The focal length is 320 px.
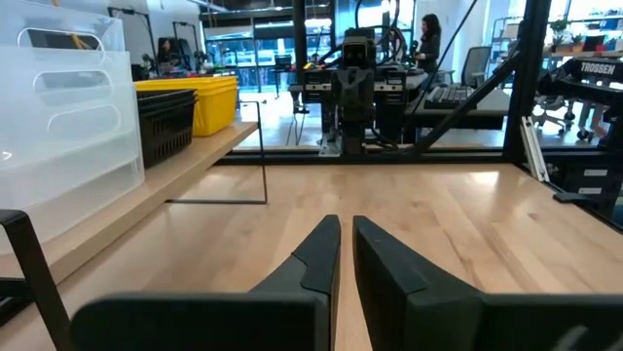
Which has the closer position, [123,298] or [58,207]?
[123,298]

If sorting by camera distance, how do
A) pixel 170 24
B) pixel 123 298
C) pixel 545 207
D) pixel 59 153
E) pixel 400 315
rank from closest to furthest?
pixel 123 298, pixel 400 315, pixel 59 153, pixel 545 207, pixel 170 24

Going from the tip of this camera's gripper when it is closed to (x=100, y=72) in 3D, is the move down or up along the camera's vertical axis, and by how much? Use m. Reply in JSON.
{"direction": "up", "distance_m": 0.092}

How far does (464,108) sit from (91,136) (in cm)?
70.9

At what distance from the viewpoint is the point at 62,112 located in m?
0.18

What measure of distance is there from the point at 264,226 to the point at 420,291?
445mm

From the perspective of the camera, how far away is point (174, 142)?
1.132 feet

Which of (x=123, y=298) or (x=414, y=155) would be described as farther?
(x=414, y=155)

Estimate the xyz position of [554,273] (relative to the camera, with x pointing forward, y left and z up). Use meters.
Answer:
(0.356, -0.275, -0.108)

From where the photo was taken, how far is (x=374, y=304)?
78 mm

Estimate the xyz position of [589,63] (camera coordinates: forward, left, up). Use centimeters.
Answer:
(53.3, -47.1, 19.6)

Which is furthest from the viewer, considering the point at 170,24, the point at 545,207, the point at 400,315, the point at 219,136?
the point at 170,24

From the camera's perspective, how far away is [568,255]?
0.39 metres

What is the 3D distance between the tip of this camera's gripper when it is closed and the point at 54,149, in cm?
18.2

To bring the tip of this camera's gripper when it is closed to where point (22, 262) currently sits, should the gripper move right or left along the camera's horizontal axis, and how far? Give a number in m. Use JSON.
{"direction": "left", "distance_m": 0.150}

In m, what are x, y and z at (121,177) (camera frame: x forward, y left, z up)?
(0.244, 0.151, 0.001)

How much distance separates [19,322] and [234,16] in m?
4.32

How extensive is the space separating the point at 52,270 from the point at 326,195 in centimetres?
45.8

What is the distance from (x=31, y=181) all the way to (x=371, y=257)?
19.5 centimetres

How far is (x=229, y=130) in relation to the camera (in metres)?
0.48

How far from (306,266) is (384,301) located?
1.9 cm

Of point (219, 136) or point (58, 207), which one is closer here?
point (58, 207)

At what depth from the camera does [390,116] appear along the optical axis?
1.02 m

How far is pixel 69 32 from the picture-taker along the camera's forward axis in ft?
0.62

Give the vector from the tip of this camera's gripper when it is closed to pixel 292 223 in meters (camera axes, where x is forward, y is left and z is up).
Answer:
(0.387, 0.044, -0.052)

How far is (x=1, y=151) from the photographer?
0.510 ft

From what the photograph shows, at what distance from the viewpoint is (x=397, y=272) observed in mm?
66
